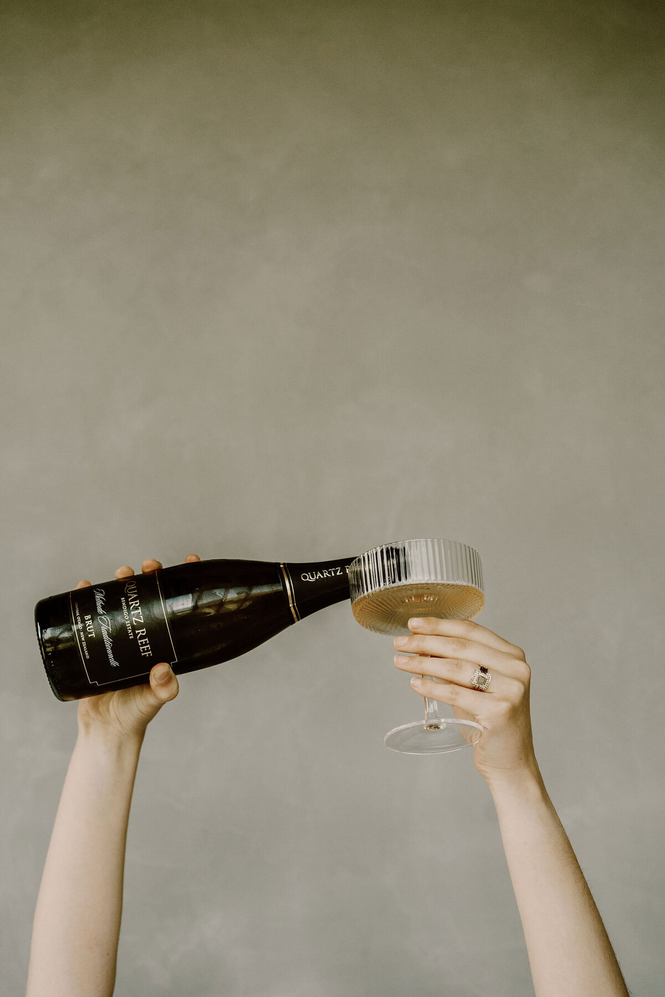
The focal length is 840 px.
- camera-to-coupe glass at x=420, y=596 distance (mm): 639
- distance from camera to the glass foot (mm): 685
- measured depth of the bottle label at x=122, y=628 (mm): 698
- distance pixel x=160, y=651 to the champagne bottle at x=175, y=620 (mm): 44
- the champagne bottle at x=175, y=620 observed depth (mm): 746
- farther from viewpoint pixel x=200, y=484 vs pixel x=160, y=651: pixel x=200, y=484
- pixel x=592, y=409 depth from viewpoint (mm): 1056
